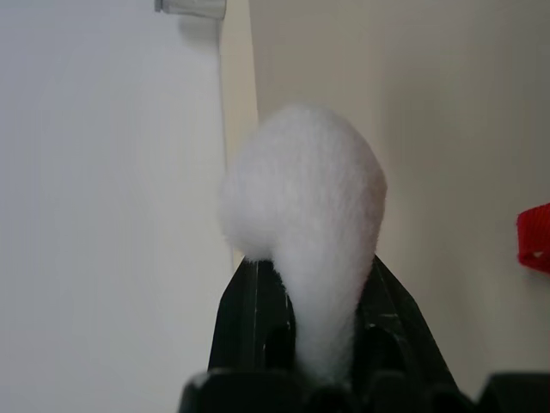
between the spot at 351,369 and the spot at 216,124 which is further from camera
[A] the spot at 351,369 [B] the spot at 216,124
[B]

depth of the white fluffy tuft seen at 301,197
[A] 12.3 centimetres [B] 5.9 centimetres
[B]

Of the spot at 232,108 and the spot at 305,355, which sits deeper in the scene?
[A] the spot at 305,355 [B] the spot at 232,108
[B]

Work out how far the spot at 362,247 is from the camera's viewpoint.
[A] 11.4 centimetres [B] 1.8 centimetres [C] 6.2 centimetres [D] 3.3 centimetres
[C]

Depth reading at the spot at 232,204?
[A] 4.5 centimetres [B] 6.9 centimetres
[B]

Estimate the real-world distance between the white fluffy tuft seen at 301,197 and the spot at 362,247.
1.5 centimetres

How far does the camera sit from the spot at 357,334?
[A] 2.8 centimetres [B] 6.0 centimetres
[B]

